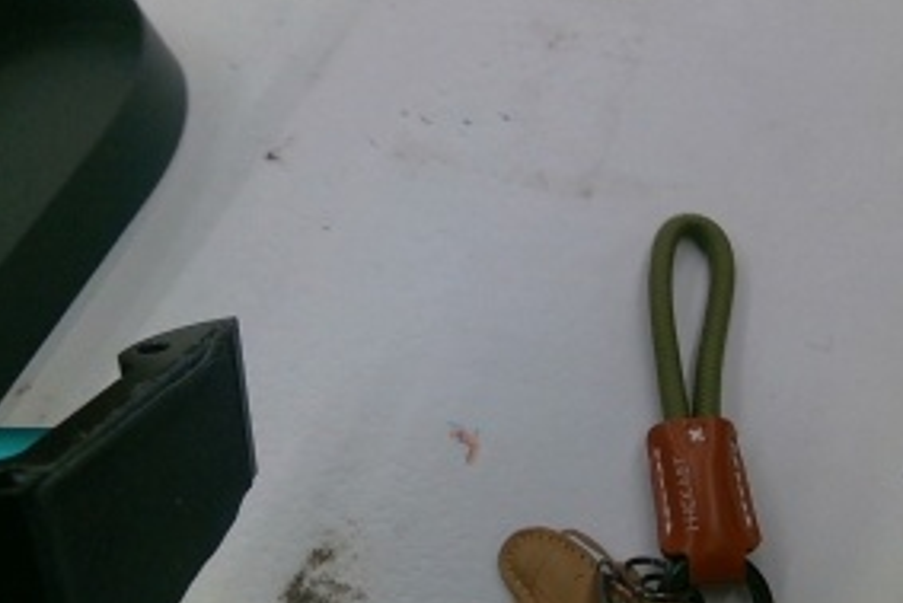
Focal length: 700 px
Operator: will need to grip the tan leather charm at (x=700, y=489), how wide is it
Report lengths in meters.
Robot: Somewhere near 0.022 m.
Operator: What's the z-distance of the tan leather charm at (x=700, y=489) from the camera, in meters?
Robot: About 0.165 m.
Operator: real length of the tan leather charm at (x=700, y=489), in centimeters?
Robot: Somewhere around 3.8 cm.
